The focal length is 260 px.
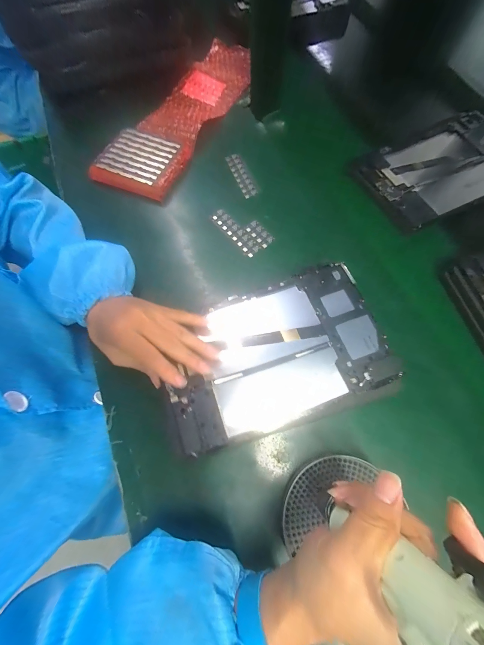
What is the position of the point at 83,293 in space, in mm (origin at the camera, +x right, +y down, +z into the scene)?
(-168, -31, 278)

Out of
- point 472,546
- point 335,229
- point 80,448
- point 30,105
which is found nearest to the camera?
point 472,546

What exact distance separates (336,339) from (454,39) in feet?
3.496

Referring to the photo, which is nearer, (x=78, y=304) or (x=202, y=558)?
(x=202, y=558)

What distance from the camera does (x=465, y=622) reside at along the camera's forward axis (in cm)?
10.1

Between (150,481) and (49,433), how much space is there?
0.361 ft

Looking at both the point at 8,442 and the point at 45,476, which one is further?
the point at 45,476

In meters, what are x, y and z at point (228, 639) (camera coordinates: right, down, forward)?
(-0.008, 0.188, 0.155)

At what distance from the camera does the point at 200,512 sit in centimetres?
26.8

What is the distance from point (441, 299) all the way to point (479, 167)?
0.785 feet

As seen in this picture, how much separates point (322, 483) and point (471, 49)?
116.6 cm

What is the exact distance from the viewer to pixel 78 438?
0.288 m

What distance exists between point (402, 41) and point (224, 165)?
0.790 m

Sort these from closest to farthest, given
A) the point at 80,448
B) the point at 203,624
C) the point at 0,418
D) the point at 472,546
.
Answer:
1. the point at 472,546
2. the point at 203,624
3. the point at 0,418
4. the point at 80,448

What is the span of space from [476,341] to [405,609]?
0.298 m

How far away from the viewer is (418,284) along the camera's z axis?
340 mm

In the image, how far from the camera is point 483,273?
319 millimetres

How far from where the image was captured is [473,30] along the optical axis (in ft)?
2.293

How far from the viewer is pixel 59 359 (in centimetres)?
29.6

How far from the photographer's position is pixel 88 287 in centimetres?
28.1

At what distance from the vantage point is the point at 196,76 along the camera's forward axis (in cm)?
48.3

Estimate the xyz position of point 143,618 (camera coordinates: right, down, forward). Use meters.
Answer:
(-0.070, 0.211, 0.187)

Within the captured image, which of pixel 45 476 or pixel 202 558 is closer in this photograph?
pixel 202 558
